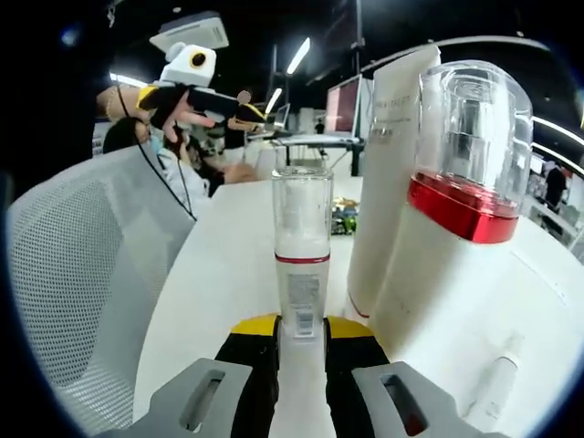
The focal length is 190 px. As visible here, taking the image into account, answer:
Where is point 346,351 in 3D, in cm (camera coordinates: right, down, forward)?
(1.8, 5.3, 6.8)

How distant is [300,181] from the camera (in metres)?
0.075

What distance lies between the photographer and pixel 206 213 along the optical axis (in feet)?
1.142

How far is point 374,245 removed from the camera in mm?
97

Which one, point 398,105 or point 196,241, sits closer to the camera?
point 398,105

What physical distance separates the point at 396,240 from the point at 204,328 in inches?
6.23

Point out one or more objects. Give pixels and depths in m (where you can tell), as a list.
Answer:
- tall white tube (388, 173): 0.084 m
- mesh chair (82, 274)
- white table (219, 274): 0.197 m
- slim clear-capped bottle (302, 251)

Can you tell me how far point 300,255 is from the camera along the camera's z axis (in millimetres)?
87

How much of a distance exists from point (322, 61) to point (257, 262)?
2.787 feet

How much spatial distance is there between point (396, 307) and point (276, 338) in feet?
0.182

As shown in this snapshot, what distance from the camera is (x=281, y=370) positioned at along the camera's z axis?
0.350 ft

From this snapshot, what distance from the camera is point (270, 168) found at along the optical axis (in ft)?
5.604

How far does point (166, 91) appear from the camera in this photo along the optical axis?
0.526 ft

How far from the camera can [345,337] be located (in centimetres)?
8.0

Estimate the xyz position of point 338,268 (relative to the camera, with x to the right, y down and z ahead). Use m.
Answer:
(0.038, 0.047, 0.211)

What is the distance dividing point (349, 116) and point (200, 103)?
552mm

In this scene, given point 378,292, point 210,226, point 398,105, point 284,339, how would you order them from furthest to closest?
point 210,226 → point 284,339 → point 378,292 → point 398,105
